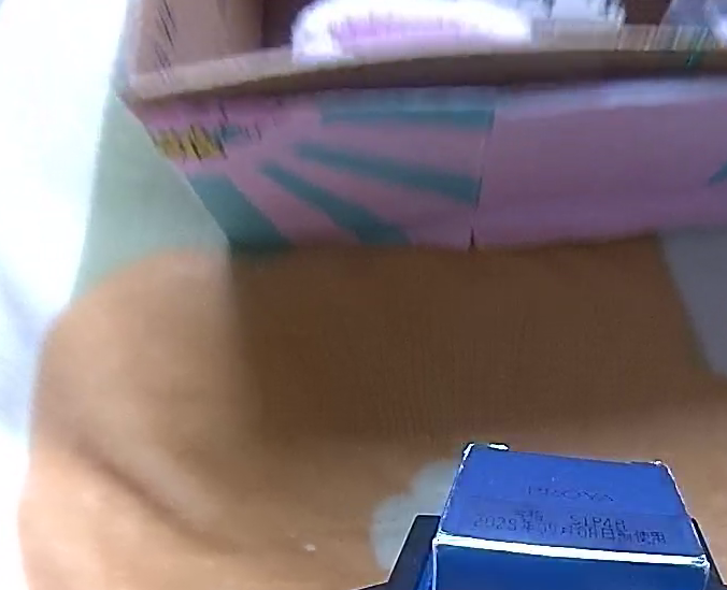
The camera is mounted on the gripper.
point column 103, row 478 vs point column 257, row 80 nearer:
Point column 257, row 80
closer: point column 428, row 407 or point column 24, row 137:
Point column 428, row 407
farther from camera (point column 202, row 258 vs point column 457, row 576):
Point column 202, row 258
point column 10, row 140 distance from viewpoint:
25 centimetres
distance point column 428, row 407 to point column 202, row 258:
9 centimetres
